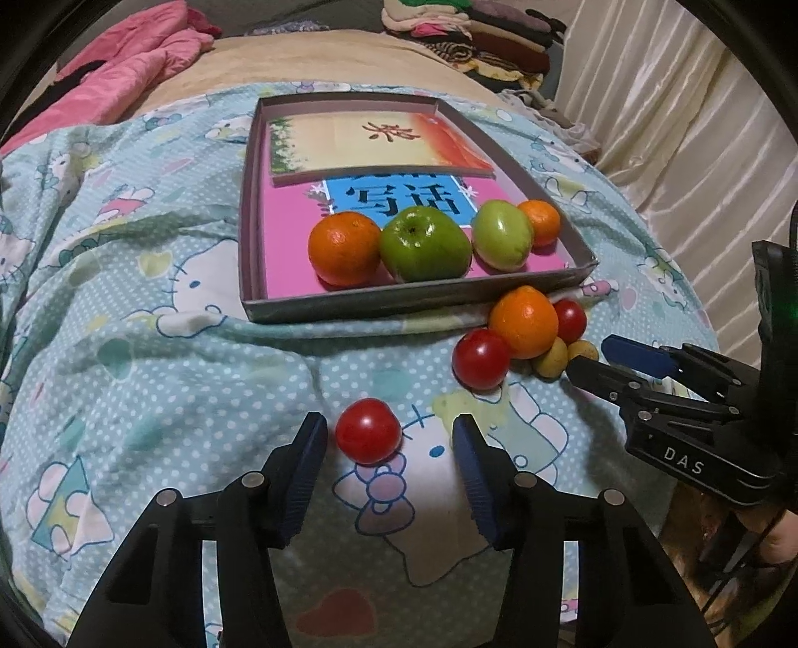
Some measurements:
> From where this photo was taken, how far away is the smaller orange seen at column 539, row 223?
19.4 centimeters
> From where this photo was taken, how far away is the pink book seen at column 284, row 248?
17.3 centimeters
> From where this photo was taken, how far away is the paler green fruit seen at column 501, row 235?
16.9 centimeters
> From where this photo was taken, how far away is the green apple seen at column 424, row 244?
13.2 centimeters
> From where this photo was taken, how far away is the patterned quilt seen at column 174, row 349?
12.1 centimeters
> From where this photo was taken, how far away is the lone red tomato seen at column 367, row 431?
12.5 centimeters
